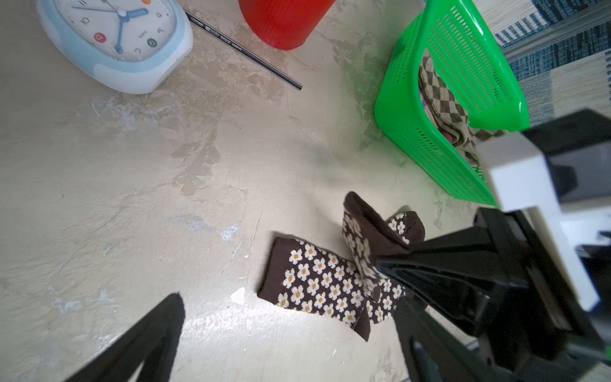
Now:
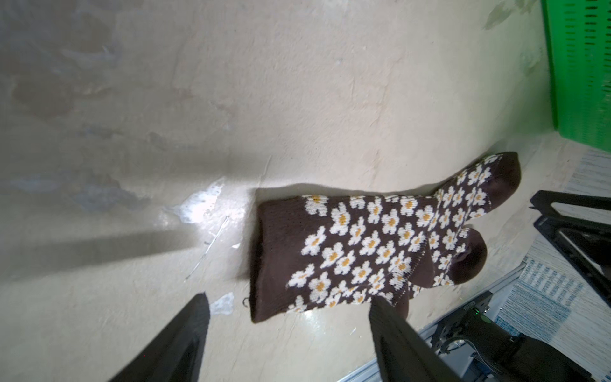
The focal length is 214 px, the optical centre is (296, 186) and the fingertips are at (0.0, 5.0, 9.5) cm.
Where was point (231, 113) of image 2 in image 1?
[245, 192]
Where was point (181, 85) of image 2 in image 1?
[228, 183]
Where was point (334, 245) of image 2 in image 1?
[305, 264]
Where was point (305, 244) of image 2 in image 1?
[291, 255]
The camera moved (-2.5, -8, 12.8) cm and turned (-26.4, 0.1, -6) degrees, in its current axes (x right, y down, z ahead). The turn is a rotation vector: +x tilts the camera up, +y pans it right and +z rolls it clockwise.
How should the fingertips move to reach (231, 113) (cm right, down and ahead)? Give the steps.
Match in image 1: (245, 192)
Lens distortion: small, but non-square pixels can throw off triangulation
Depth ≈ 9.8 cm
Right of the camera ≈ -3.0 cm
Down from the camera ≈ -3.1 cm
Offset = (right, down, depth) - fingertips = (-3.0, -3.1, 9.8) - (0.0, 5.0, 9.5) = (-3.0, -8.1, 0.3) cm
Between the fingers? no
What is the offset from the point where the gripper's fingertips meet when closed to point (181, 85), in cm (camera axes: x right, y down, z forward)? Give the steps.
Match in image 1: (228, 183)
Lens distortion: small
Without the rotation = (228, 183) rotated by (26.4, -0.1, 6) degrees = (225, 67)
Disparity in x = 225 - 181 = 44 px
Pixels from centre = 225 - 296 = -71 px
Depth = (focal length · move right - pixels from centre · move ahead) / disparity = (214 · (-2.5) - (-71) · 12.8) / 44 = (-535 - (-908.8)) / 44 = 373.8 / 44 = 8.5 cm
Right of the camera ≈ -4.6 cm
Down from the camera ≈ -3.7 cm
Offset = (right, down, depth) - fingertips = (-4.6, -3.7, 8.5) - (0.0, 5.0, 9.5) = (-4.6, -8.7, -1.0) cm
Between the fingers? no
